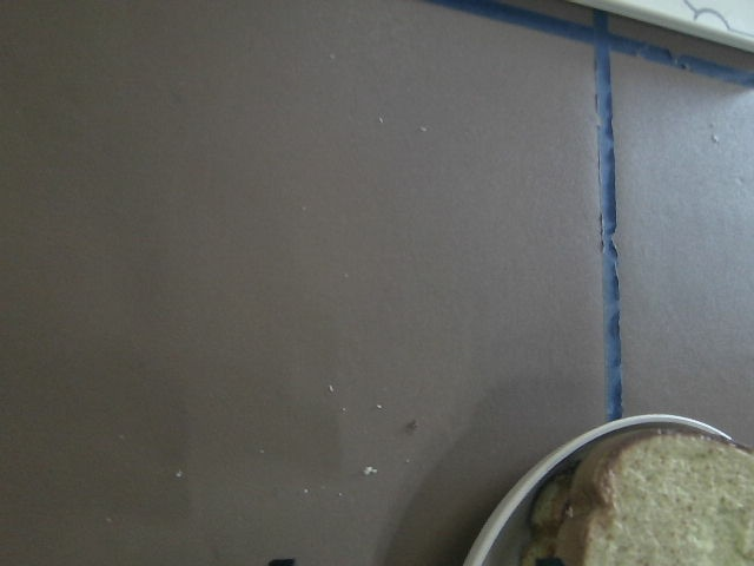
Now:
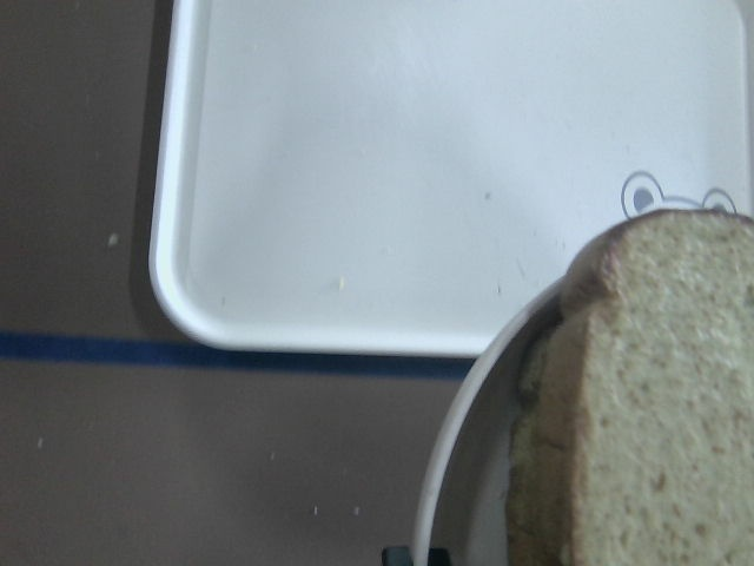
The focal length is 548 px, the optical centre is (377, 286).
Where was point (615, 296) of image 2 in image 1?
moved
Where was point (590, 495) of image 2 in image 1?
out of view
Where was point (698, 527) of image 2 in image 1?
out of view
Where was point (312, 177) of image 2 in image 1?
out of view
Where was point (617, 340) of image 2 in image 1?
moved
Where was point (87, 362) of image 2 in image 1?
out of view
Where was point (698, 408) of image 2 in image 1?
out of view
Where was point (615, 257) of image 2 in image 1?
moved
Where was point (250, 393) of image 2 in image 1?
out of view
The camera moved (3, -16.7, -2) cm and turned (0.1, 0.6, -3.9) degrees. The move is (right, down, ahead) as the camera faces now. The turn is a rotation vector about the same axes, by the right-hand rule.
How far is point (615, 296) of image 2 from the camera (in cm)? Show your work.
Match in image 1: it moved, so can't triangulate
Depth ≈ 12.7 cm
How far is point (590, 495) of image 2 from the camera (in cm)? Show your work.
Match in image 1: out of view, so can't triangulate
Depth ≈ 11.7 cm
